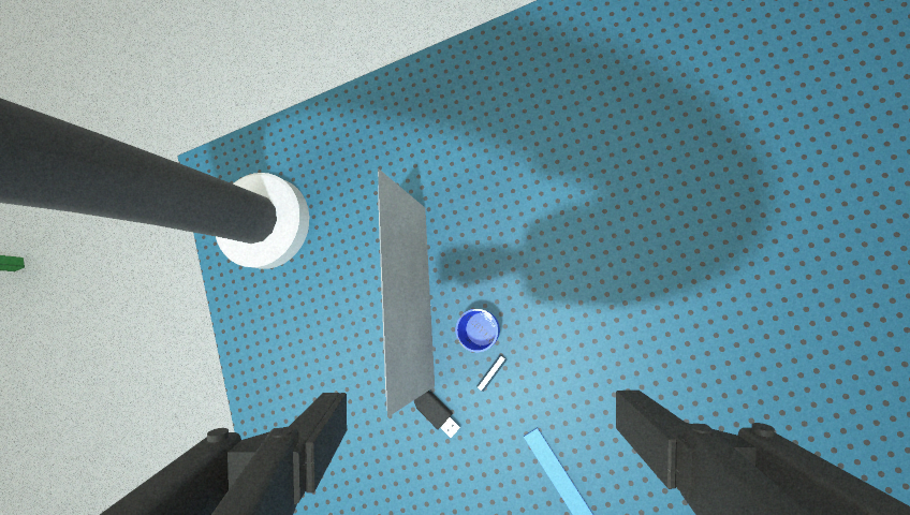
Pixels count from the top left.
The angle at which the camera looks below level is 76°.
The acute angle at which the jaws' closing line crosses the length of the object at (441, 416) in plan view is 43°.
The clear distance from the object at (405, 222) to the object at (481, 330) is 3 centimeters.
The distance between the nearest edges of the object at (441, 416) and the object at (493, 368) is 3 centimeters.
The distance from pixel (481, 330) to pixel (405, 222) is 11 centimeters.
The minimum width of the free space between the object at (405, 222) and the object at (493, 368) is 4 centimeters.
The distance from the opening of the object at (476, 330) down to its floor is 3 centimeters.
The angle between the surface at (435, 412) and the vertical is 90°.
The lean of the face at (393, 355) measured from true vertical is 0°.
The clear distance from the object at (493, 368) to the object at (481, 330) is 1 centimeter.
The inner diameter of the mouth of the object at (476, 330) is 3 centimeters.
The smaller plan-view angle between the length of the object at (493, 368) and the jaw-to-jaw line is 52°.
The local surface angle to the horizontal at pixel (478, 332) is 0°.
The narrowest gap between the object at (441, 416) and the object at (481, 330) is 5 centimeters.
